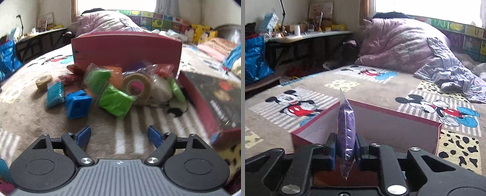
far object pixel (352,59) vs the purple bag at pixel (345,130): pixel (352,59)
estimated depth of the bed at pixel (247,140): 43.4 cm
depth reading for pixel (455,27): 143.4 cm
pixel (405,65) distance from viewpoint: 120.4 cm
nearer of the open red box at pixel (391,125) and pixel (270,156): pixel (270,156)
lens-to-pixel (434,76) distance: 107.1 cm
